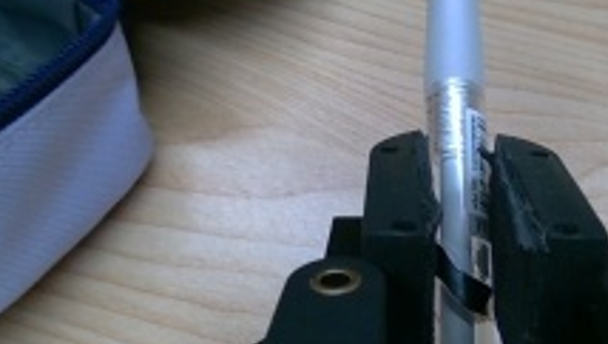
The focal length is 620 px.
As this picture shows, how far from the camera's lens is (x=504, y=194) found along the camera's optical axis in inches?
3.42

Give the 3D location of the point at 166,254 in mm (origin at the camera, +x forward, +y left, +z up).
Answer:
(166, 34, -21)

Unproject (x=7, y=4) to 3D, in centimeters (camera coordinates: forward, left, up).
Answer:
(19.4, 8.4, 4.9)

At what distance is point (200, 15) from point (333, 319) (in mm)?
164

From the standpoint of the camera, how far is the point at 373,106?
182 millimetres

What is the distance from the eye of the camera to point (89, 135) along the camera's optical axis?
0.16 m

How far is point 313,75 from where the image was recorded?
0.626 ft

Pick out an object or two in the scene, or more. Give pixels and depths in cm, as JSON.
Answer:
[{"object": "translucent pen", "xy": [453, 83], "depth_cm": 10.4}]

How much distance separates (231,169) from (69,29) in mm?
60

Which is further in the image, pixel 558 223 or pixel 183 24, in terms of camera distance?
pixel 183 24

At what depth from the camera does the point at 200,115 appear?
0.19 metres

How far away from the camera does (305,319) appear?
0.07 metres

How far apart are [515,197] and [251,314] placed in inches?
3.40

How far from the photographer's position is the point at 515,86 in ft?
0.59

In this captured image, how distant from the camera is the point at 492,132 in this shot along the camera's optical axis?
0.562ft

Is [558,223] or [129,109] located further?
[129,109]

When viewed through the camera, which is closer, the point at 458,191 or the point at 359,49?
the point at 458,191

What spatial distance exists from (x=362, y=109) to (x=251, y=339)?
0.237 ft
